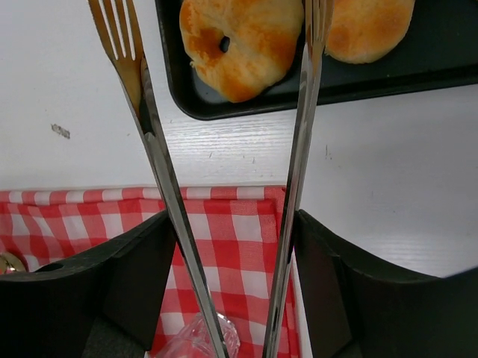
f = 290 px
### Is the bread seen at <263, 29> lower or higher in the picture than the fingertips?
Higher.

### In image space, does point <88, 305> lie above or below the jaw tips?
Below.

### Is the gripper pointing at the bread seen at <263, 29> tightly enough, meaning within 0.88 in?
No.

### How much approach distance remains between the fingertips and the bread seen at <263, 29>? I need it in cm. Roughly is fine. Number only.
15

